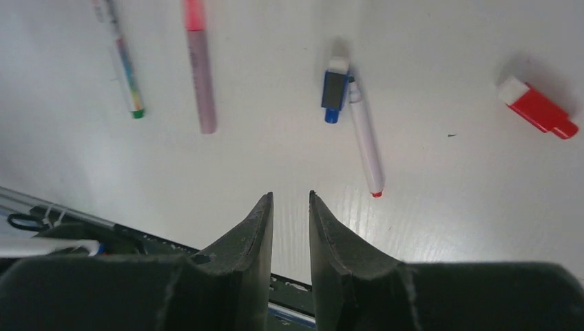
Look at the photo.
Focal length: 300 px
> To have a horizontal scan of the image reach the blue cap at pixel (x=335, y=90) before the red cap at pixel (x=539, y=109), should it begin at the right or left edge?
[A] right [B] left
B
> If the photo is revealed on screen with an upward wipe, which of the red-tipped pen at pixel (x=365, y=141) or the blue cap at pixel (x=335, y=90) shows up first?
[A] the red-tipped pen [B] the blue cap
A
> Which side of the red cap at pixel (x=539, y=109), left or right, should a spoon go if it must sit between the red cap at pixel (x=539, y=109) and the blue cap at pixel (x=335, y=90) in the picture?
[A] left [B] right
A
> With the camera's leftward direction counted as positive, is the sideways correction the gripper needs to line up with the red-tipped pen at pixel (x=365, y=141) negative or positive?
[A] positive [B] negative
B
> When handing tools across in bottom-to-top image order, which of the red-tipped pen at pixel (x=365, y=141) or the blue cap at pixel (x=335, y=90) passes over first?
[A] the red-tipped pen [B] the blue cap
A
